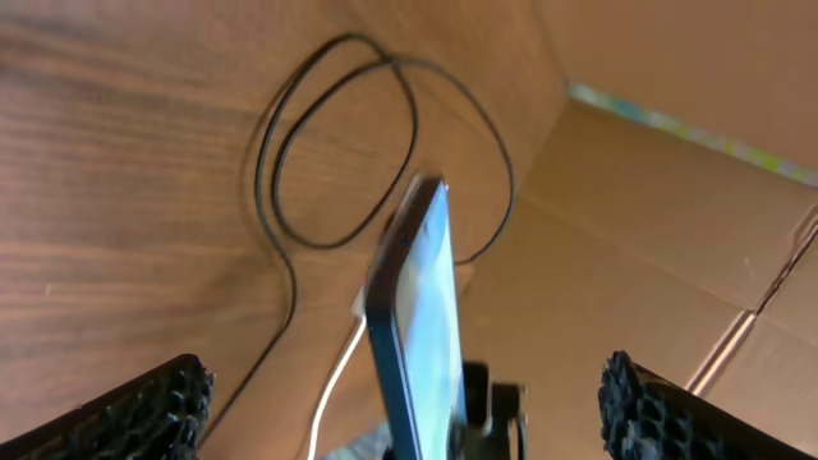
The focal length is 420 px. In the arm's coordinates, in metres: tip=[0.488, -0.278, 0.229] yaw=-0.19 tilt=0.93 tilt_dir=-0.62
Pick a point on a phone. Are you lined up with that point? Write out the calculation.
Phone: at (416, 307)
Spot straight below the gripper: (394, 368)
Gap right in the image ≈ 0.015 m
Gap up in the image ≈ 0.002 m
Image right, in the arm's axes = (cos(yaw), sin(yaw)) = (cos(-0.19), sin(-0.19)) = (0.982, -0.189)
Image up, in the arm's axes = (-sin(yaw), cos(yaw)) = (0.189, 0.982)
Move = gap right × image right + gap up × image up = 0.015 × (0.982, -0.189) + 0.002 × (0.189, 0.982) = (0.015, -0.001) m
Goal = tip + move = (0.488, -0.278) + (0.015, -0.001) = (0.503, -0.279) m
Length of the move = √(0.015² + (-0.001)²) = 0.015 m
Lined up (within 0.02 m)? 0.015 < 0.02, so yes
